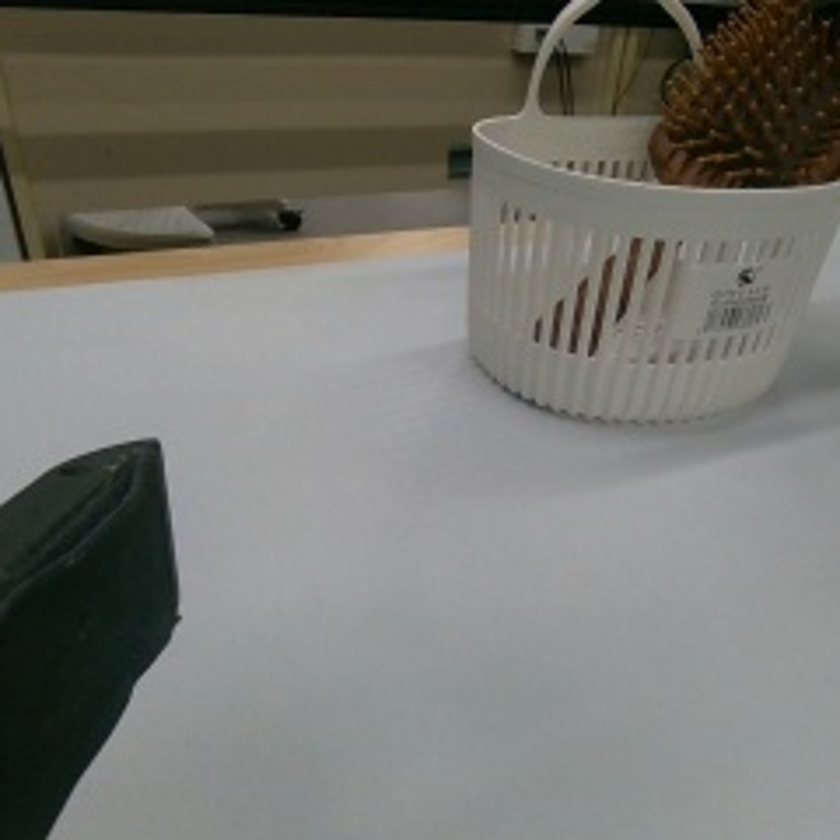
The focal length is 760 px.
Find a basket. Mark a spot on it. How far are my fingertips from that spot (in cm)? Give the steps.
Where the fingertips would meet: pixel (517, 470), depth ~ 11.4 cm
Basket: pixel (638, 281), depth ~ 27.7 cm
Ahead = object depth - fingertip depth = 27.7 - 11.4 = 16.3 cm
Right of the fingertips ~ 5.8 cm
Down from the fingertips ~ -5.8 cm
Straight-line distance = sqrt(ahead**2 + right**2 + down**2) = sqrt(16.3**2 + 5.8**2 + (-5.8)**2) = 18.2 cm
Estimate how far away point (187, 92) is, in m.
1.29
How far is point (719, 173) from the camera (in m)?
0.31
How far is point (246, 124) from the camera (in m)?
1.37
